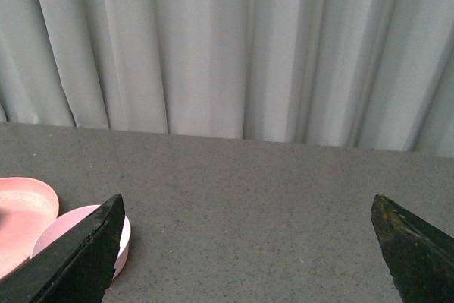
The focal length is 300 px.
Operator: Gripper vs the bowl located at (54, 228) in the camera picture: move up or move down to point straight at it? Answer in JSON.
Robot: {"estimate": "down"}
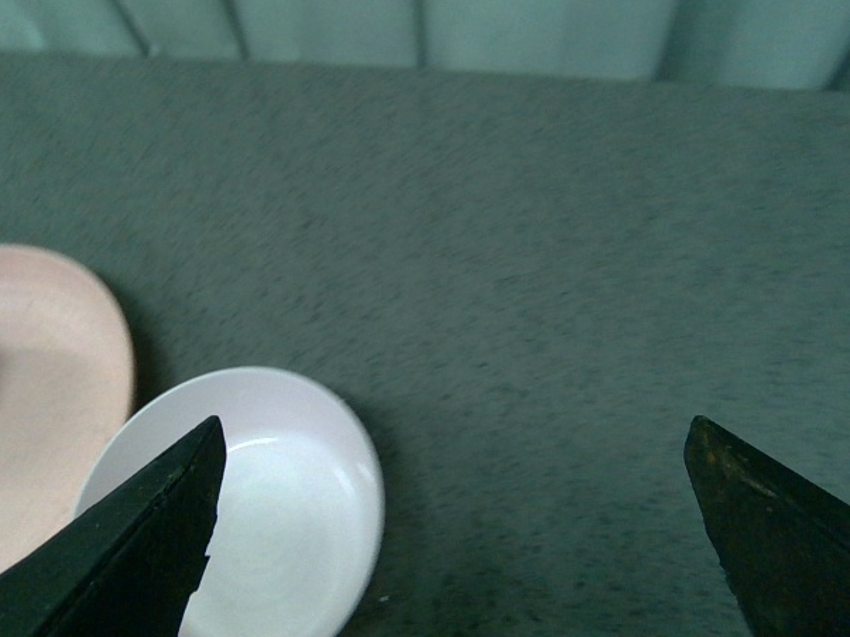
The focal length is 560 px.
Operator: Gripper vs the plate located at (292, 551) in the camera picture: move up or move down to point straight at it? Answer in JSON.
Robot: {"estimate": "down"}
